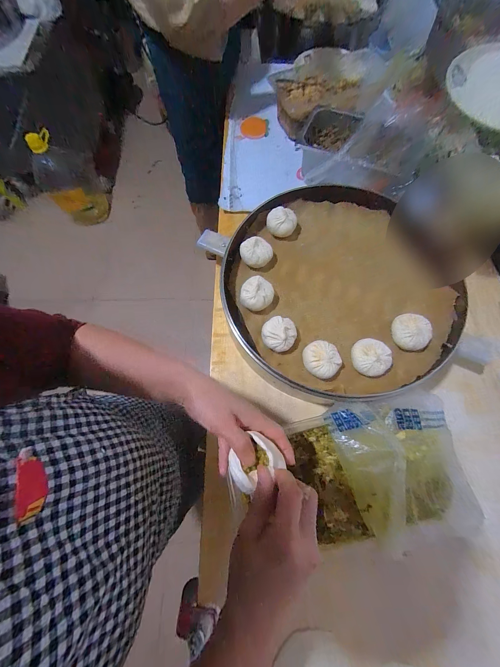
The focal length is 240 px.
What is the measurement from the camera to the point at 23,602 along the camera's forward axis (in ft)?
0.447

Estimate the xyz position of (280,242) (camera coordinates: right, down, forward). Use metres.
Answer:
(0.065, -0.192, 0.507)

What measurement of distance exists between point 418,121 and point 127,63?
854 mm

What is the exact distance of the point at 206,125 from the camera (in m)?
1.000

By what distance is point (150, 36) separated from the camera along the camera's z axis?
63.5 centimetres

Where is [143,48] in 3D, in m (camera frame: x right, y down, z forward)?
(-0.291, -0.776, 0.653)

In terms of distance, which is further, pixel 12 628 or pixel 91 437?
pixel 91 437

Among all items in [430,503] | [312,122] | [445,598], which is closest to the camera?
[430,503]

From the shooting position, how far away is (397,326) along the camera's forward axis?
1.375ft

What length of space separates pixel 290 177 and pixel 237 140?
0.731ft

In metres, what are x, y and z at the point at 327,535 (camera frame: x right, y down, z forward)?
(0.103, 0.270, 0.321)

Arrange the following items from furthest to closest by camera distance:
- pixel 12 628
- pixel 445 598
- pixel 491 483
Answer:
pixel 491 483
pixel 445 598
pixel 12 628

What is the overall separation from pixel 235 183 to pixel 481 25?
693mm

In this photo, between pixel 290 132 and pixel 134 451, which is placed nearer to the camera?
pixel 134 451

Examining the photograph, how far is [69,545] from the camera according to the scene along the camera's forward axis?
17.0cm

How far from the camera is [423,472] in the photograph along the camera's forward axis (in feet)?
1.081

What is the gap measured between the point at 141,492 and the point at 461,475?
0.406 m

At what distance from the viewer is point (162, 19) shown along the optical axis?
577 millimetres

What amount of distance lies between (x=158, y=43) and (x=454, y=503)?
1.196 metres

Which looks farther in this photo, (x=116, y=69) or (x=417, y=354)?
(x=116, y=69)

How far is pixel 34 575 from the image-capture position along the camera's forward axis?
0.484 feet

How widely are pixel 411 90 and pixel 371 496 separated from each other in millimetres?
1020

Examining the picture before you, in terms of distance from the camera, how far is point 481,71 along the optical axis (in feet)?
1.437
